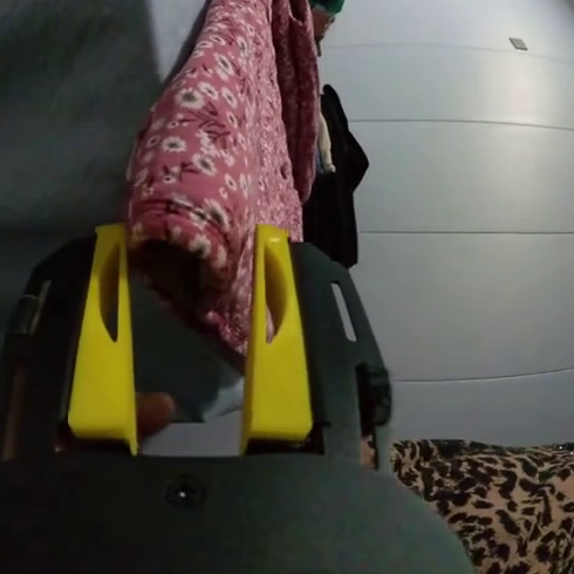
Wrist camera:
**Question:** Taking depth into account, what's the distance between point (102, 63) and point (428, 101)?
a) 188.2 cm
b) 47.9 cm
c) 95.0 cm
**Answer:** a

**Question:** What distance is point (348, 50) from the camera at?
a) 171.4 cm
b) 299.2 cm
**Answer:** a

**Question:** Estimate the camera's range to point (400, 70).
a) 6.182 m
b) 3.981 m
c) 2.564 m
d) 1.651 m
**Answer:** d

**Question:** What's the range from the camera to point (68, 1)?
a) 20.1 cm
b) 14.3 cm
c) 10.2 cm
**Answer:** b

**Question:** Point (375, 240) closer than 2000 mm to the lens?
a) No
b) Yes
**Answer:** b

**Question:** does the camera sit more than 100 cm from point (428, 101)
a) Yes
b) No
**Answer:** a

